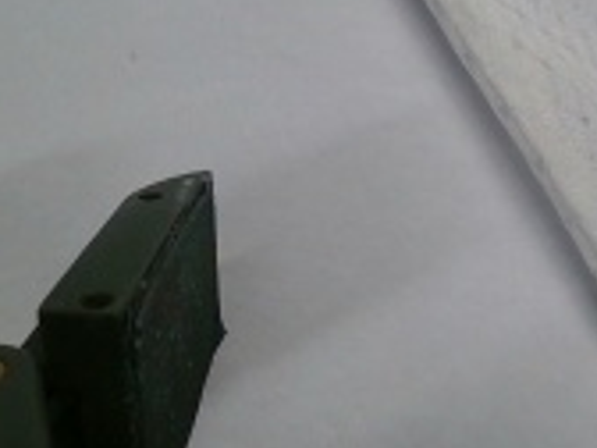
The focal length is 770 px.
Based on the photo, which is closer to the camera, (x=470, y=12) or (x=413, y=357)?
(x=413, y=357)

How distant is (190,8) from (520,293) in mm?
83

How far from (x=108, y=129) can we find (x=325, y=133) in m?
0.04

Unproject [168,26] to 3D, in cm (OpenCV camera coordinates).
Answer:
(-2.4, -3.6, 14.3)

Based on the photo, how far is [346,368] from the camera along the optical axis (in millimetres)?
131

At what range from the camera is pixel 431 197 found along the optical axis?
0.483ft

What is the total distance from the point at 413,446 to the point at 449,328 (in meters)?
0.02

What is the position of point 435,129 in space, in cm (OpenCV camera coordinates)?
(2.8, -1.9, 15.3)

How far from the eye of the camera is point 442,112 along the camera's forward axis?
0.509 ft

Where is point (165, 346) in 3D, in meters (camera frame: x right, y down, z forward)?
(-0.014, 0.013, 0.082)

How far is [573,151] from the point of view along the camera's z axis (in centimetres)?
16.1

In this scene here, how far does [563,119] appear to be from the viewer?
16.3cm

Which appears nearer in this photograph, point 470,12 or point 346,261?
point 346,261

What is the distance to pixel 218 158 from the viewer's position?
0.14m

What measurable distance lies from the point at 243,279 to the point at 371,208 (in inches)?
1.12

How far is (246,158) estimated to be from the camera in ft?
0.46

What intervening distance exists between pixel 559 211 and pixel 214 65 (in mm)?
75

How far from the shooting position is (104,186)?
0.13 m

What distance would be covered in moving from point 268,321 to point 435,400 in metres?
0.03

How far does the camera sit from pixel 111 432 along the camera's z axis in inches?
2.94
